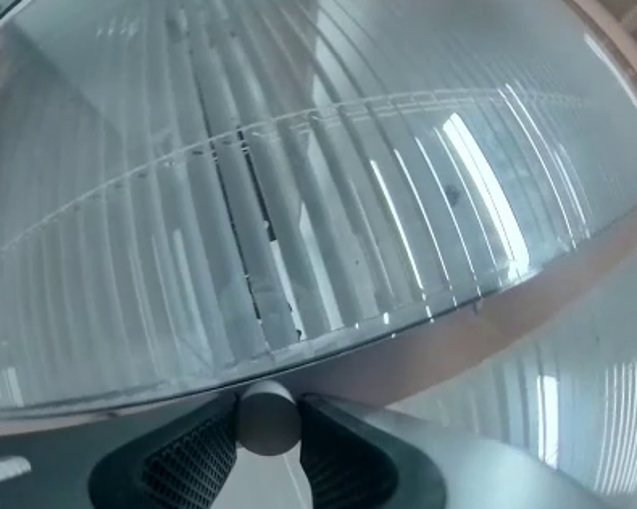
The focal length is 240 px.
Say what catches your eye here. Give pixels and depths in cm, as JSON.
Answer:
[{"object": "small round grey knob", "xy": [270, 417], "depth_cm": 9.0}]

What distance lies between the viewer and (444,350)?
0.116 m

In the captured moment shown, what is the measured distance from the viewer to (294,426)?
0.091 metres

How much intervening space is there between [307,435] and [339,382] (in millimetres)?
29

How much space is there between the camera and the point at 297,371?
0.356ft

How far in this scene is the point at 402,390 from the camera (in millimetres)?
109

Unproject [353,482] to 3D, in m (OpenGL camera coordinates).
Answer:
(0.015, -0.072, -0.060)

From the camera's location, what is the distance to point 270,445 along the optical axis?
0.089 meters

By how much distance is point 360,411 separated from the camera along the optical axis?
76 millimetres

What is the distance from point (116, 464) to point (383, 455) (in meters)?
0.069

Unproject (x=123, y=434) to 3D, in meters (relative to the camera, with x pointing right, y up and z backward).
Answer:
(-0.051, -0.048, -0.042)

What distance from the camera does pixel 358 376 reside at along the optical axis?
4.28 inches

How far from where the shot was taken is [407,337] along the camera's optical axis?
116 millimetres
